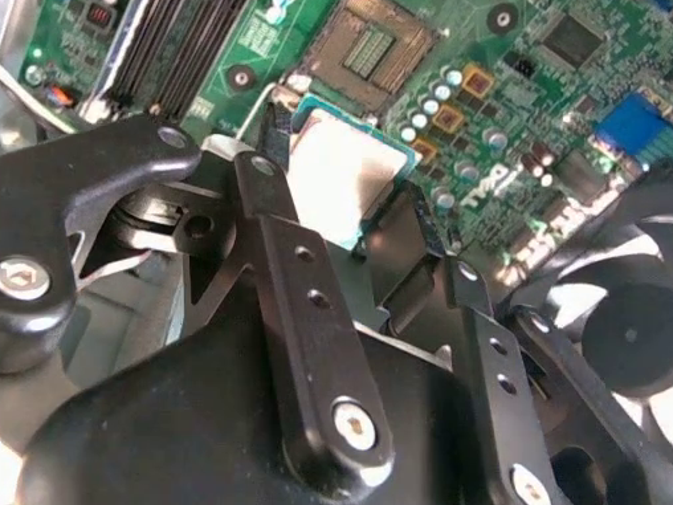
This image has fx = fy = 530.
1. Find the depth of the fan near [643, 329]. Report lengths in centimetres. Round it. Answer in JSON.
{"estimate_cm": 16}
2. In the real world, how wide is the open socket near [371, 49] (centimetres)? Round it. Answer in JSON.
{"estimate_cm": 4}
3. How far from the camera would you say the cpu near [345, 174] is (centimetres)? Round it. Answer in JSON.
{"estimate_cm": 15}
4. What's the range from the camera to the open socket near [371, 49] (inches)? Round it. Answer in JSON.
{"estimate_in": 8}
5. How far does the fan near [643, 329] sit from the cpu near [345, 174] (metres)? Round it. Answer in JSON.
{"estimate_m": 0.10}
